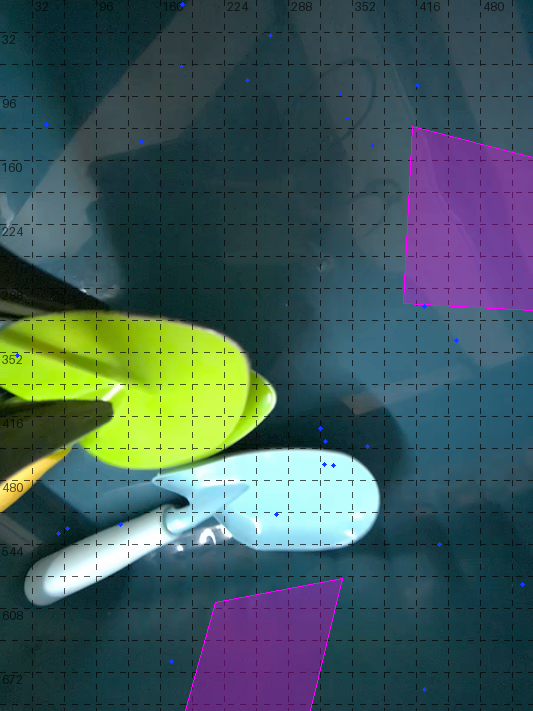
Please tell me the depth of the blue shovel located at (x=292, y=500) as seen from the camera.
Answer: approximately 0.123 metres
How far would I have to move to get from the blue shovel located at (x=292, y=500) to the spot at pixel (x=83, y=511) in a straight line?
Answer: approximately 0.124 metres
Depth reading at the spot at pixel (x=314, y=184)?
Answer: approximately 0.086 metres
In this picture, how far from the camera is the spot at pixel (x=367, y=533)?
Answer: approximately 0.129 metres
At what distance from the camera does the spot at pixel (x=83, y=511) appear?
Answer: approximately 0.172 metres
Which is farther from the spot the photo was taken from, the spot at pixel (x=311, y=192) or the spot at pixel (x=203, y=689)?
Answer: the spot at pixel (x=203, y=689)
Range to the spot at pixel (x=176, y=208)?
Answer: approximately 0.095 metres
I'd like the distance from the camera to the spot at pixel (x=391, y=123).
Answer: approximately 0.078 metres
